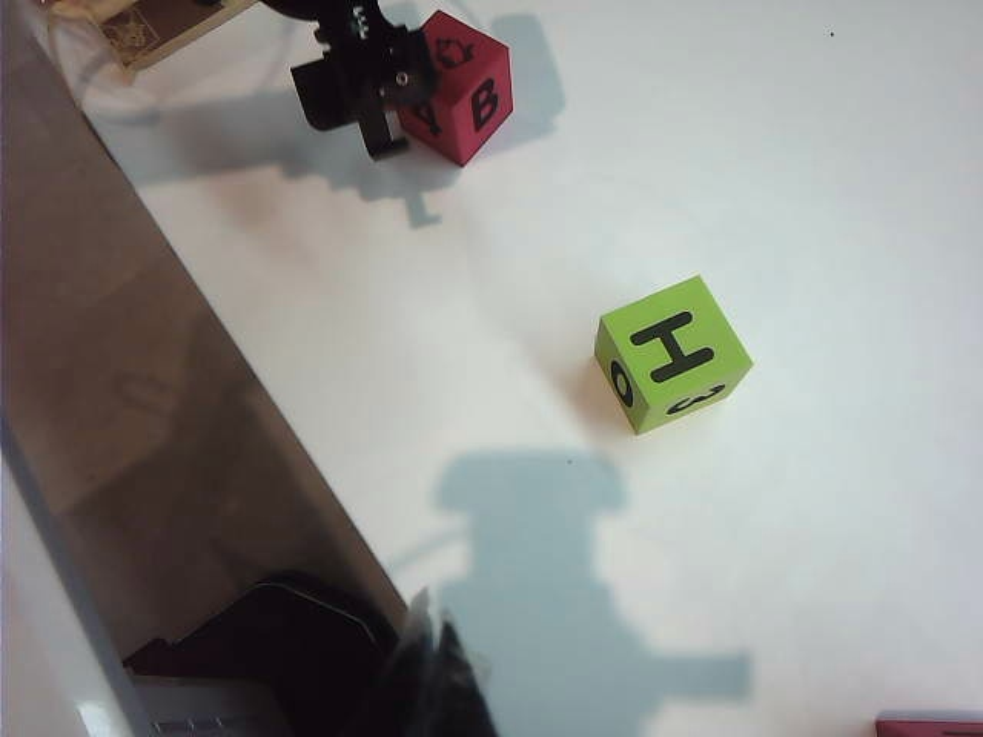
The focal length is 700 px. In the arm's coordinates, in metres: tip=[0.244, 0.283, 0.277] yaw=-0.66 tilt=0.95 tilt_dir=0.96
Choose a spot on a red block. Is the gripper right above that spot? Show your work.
Red block: at (463, 85)
Spot straight below the gripper: (515, 653)
Offset right in the image ≈ -0.031 m
Offset up in the image ≈ 0.281 m
Image right, in the arm's axes = (cos(yaw), sin(yaw)) = (cos(-0.66), sin(-0.66)) = (0.790, -0.613)
Image up, in the arm's axes = (-sin(yaw), cos(yaw)) = (0.613, 0.790)
Move = offset right × image right + offset up × image up = -0.031 × (0.790, -0.613) + 0.281 × (0.613, 0.790) = (0.148, 0.241) m
Target = tip + move = (0.244, 0.283) + (0.148, 0.241) = (0.392, 0.524) m
Length of the move = √(0.148² + 0.241²) = 0.283 m
Lined up (within 0.02 m)? 0.283 ≥ 0.02, so no
